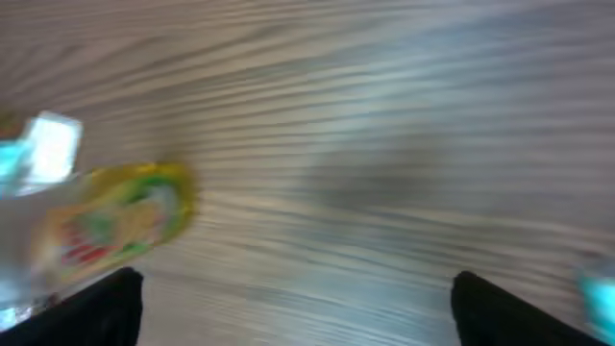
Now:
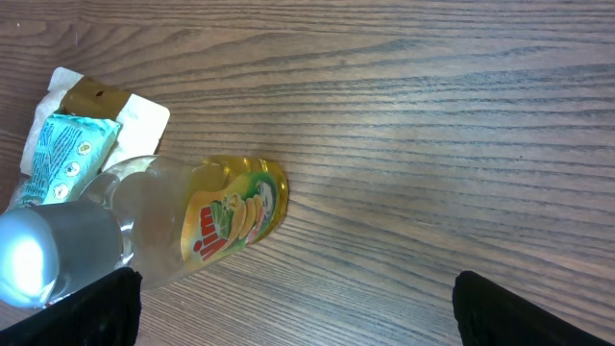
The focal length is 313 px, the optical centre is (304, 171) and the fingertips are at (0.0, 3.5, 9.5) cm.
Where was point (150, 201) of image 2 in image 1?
out of view
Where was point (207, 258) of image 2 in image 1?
[87, 266]
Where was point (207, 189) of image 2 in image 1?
[66, 205]
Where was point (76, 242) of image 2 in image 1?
out of view
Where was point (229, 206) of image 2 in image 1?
[101, 215]
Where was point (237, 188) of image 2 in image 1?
[112, 198]
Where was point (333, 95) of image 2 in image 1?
[215, 90]
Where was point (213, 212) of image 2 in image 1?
[79, 225]
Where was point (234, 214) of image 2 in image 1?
[113, 222]
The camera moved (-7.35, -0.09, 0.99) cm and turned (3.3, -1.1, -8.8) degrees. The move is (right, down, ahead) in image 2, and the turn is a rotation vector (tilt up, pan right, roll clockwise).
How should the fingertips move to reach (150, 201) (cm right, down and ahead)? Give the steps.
Same point in image 1: out of view, so can't triangulate
Depth ≈ 12.4 cm
Right of the camera = (x - centre x) · depth / focal length = (150 - 304) · 12.4 / 313 = -6.1 cm
Down from the camera = (y - centre y) · depth / focal length = (201 - 171) · 12.4 / 313 = 1.2 cm
From the fingertips = (right, down, depth) - fingertips = (-6.1, 1.2, 12.4) - (0.0, 3.5, 9.5) = (-6.1, -2.3, 2.9) cm
Would closing now pinch that exact spot? no
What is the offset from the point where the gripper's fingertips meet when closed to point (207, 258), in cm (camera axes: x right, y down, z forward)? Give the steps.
Same point in image 1: (87, 266)
Lens distortion: small
Without the rotation = (87, 266) rotated by (-3.3, 1.1, 8.8) degrees = (79, 250)
Parallax in x = 79 - 207 = -128 px
Pixels from centre = 79 - 304 = -225 px
Depth = (focal length · move right - pixels from centre · move ahead) / parallax = (313 · (-7.35) - (-225) · 0.99) / (-128) = (-2300.55 - (-222.75)) / (-128) = -2077.8 / (-128) = 16.2 cm
Right of the camera = (x - centre x) · depth / focal length = (207 - 304) · 16.2 / 313 = -5.0 cm
Down from the camera = (y - centre y) · depth / focal length = (258 - 171) · 16.2 / 313 = 4.5 cm
From the fingertips = (right, down, depth) - fingertips = (-5.0, 4.5, 16.2) - (0.0, 3.5, 9.5) = (-5.0, 1.0, 6.7) cm
Would closing now pinch that exact spot? no
